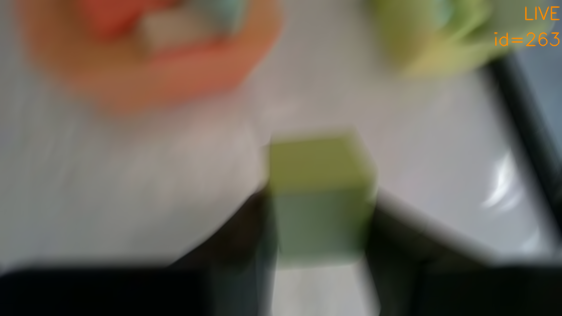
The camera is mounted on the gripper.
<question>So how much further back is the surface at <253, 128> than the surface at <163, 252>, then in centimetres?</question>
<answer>3.5</answer>
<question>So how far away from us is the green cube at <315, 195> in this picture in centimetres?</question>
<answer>7.9</answer>
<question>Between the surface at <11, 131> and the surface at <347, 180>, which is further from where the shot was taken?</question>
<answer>surface at <11, 131></answer>
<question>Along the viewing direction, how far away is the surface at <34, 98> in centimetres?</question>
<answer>18.4</answer>
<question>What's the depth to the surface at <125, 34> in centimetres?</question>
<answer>20.4</answer>
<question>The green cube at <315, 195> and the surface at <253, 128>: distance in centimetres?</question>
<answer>15.0</answer>
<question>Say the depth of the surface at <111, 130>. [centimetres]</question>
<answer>19.3</answer>
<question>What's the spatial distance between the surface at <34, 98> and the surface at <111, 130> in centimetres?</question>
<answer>5.0</answer>
